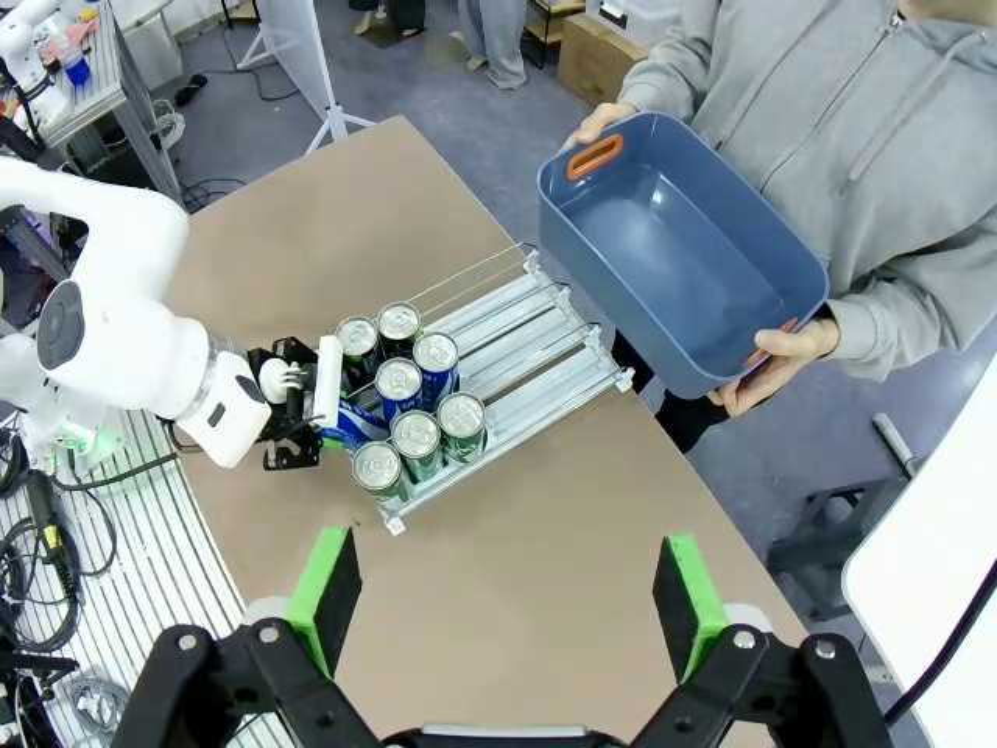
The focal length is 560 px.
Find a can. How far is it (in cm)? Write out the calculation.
Pixel: (461, 412)
Edges: (442, 429), (485, 425)
Size in pixels = √((485 − 442)² + (429 − 425)²) = 43 px
Real size ≈ 4.6 cm
Depth = focal length × real size ÷ size in pixels = 560 × 4.6 ÷ 43 = 59.9 cm
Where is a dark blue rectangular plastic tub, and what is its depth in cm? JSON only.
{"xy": [670, 240], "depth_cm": 62.3}
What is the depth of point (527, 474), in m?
0.713
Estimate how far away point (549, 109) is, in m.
2.180
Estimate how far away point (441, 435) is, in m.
0.608
